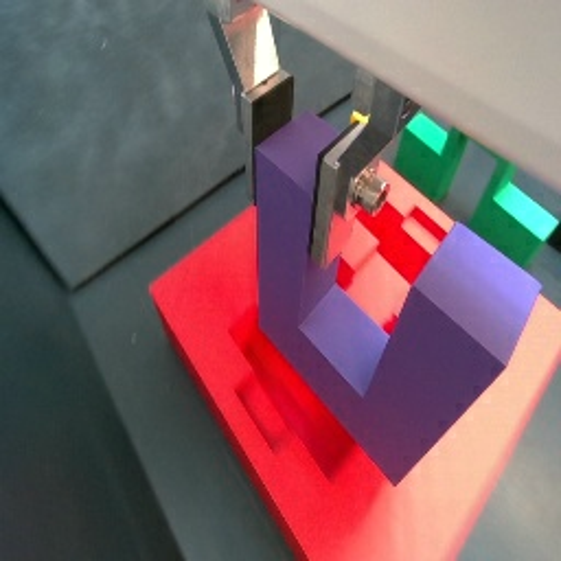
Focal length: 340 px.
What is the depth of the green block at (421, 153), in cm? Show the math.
Physical span ≈ 6.3 cm
Edges: (400, 142), (455, 170)
Apparent span = √((455 - 400)² + (170 - 142)²) = 62 px
Distance = focal length × physical span / apparent span = 340 × 6.3 / 62 = 34.5 cm
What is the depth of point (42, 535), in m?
0.146
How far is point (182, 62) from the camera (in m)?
0.360
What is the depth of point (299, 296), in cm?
17.0
